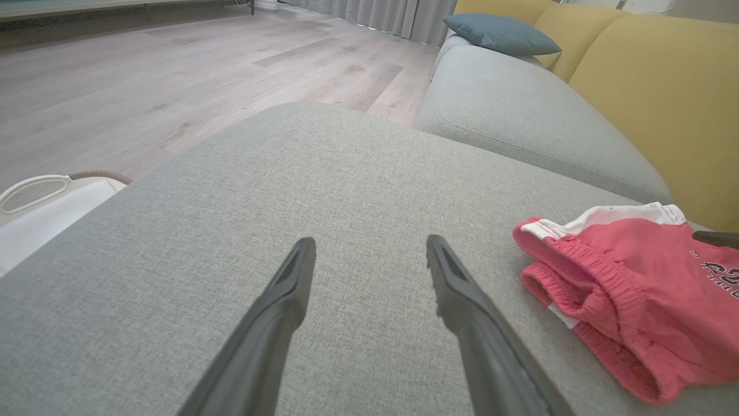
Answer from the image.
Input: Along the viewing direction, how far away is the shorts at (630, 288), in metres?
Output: The z-distance from the camera to the shorts at (630, 288) is 0.158m.
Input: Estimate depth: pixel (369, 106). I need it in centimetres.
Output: The distance from the camera to pixel (369, 106) is 142.9cm.
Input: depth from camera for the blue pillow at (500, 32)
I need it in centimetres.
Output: The distance from the camera to the blue pillow at (500, 32) is 137.3cm.
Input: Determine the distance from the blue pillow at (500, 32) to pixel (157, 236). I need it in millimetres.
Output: A string stretched from the blue pillow at (500, 32) to pixel (157, 236) would measure 1711mm.
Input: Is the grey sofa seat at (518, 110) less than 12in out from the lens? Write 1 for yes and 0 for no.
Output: 0
